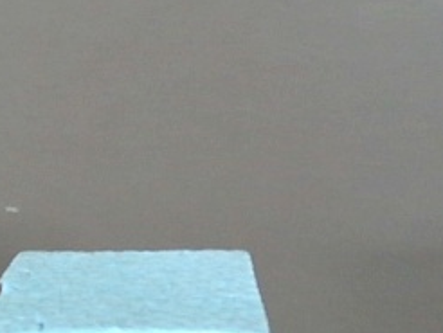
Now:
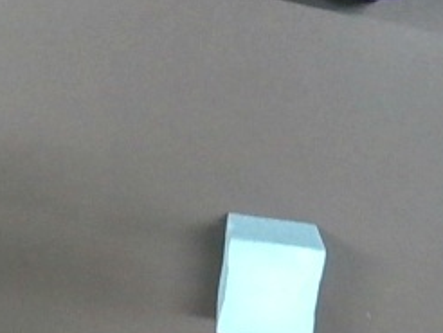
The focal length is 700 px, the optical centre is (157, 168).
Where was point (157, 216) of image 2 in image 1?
[436, 140]
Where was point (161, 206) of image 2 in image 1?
[438, 128]
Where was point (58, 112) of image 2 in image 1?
[316, 53]
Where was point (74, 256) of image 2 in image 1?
[354, 202]
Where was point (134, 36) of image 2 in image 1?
out of view
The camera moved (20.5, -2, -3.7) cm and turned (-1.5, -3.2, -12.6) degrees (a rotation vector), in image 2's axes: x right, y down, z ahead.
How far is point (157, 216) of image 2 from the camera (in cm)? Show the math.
Match in image 1: (436, 140)
Lens distortion: small
Corrected for the turn = (436, 140) rotated by (1.5, 3.2, 12.6) degrees = (484, 188)
Shift in x = 484 - 157 = 327 px
Pixels from centre = 484 - 157 = 327 px
Depth = (focal length × move right - pixels from centre × move ahead) / shift = (700 × 20.5 - 327 × (-3.7)) / 327 = (14350 - (-1209.9)) / 327 = 15559.9 / 327 = 47.6 cm
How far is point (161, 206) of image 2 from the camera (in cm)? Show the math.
Match in image 1: (438, 128)
Lens distortion: small
Corrected for the turn = (438, 128) rotated by (1.5, 3.2, 12.6) degrees = (488, 177)
Shift in x = 488 - 161 = 327 px
Pixels from centre = 488 - 157 = 331 px
Depth = (focal length × move right - pixels from centre × move ahead) / shift = (700 × 20.5 - 331 × (-3.7)) / 327 = (14350 - (-1224.7)) / 327 = 15574.7 / 327 = 47.6 cm
